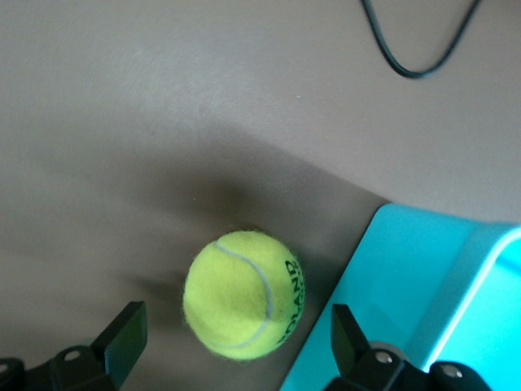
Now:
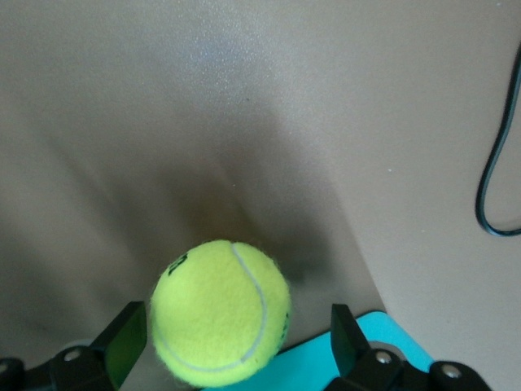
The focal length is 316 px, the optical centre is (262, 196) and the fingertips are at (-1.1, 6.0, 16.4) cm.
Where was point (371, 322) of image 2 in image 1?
[381, 218]
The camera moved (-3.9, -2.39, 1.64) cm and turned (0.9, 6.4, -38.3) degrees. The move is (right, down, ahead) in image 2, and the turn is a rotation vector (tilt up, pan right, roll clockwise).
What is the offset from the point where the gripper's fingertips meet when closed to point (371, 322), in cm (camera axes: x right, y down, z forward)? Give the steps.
Same point in image 1: (381, 218)
Lens distortion: small
With the camera's turn undone = (381, 218) rotated by (-0.9, -6.4, 38.3) degrees = (306, 278)
Shift in x = 306 − 371 = -65 px
Pixels from centre = 306 − 262 = 44 px
Depth = (focal length × move right − pixels from centre × move ahead) ÷ shift = (316 × (-3.9) − 44 × 1.64) ÷ (-65) = (-1232.4 − 72.16) ÷ (-65) = -1304.56 ÷ (-65) = 20.1 cm
Right of the camera ≈ 7.0 cm
Down from the camera ≈ 8.1 cm
Offset = (right, down, depth) − fingertips = (7.0, 8.1, 20.1) − (-1.1, 6.0, 16.4) = (8.1, 2.1, 3.7) cm
Would closing now pinch that exact spot? no
